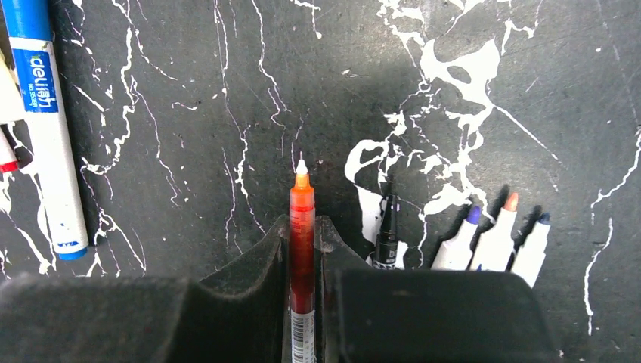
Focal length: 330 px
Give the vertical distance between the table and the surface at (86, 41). Approx. 0.0 cm
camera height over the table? Approx. 13.7 cm
